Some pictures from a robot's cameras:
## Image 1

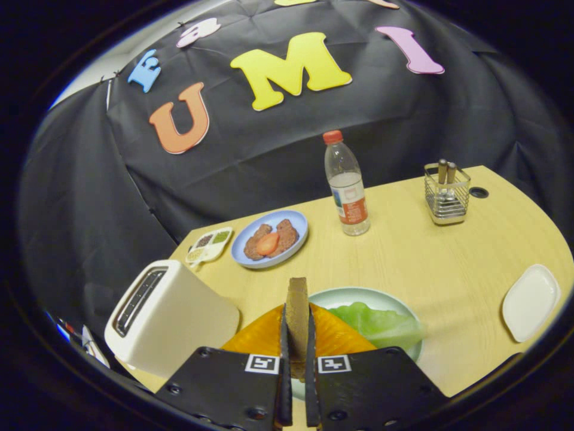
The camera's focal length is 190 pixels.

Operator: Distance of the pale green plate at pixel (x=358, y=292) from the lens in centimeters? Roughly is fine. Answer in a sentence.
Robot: It's about 24cm away.
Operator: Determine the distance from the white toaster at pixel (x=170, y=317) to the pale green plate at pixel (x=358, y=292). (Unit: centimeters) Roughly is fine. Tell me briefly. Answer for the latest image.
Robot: 25cm
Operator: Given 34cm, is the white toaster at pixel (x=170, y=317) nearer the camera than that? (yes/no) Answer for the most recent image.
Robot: Yes.
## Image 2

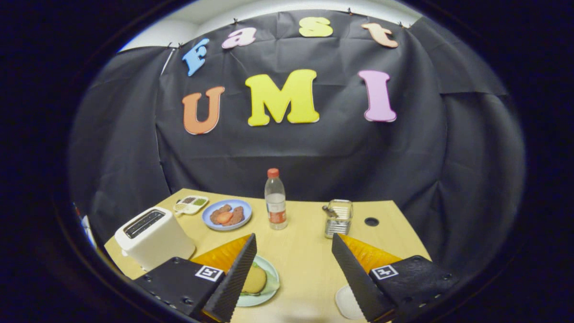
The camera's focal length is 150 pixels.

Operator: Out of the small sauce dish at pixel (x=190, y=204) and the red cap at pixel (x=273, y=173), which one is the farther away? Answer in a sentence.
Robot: It's the small sauce dish.
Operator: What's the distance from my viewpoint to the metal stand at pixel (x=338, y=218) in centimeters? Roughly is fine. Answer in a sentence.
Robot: The depth is 38cm.
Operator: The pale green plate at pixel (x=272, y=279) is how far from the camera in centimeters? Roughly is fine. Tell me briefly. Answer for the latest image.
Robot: Estimated at 25cm.
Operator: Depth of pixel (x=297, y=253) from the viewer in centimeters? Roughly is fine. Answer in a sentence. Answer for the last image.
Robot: It's roughly 36cm from the lens.
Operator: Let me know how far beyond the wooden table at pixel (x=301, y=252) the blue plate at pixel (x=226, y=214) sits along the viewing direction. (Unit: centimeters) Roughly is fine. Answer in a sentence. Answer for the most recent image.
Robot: It's 16cm farther away.
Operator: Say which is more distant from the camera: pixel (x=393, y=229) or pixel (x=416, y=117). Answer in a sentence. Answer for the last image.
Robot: My answer is pixel (x=416, y=117).
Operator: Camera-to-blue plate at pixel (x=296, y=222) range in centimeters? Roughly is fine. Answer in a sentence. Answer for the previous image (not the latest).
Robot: It's about 50cm away.
